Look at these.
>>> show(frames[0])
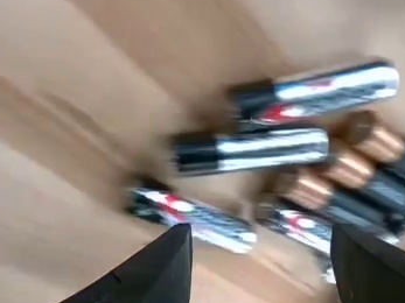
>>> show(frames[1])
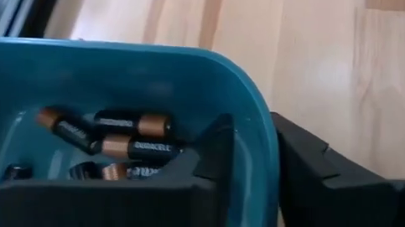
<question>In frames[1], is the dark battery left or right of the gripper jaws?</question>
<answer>left</answer>
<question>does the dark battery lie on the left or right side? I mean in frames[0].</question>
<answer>right</answer>
